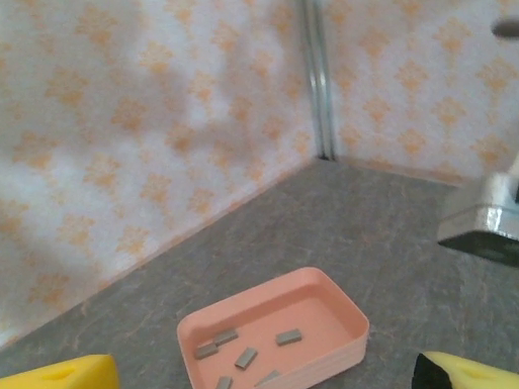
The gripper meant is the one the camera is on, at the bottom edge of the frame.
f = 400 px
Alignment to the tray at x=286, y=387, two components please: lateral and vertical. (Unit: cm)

right: 2.4 centimeters / down: 22.5 centimeters

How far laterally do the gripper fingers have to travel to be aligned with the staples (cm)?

left: 1.6 centimeters

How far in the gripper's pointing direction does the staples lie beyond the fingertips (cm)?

approximately 25.6 centimeters

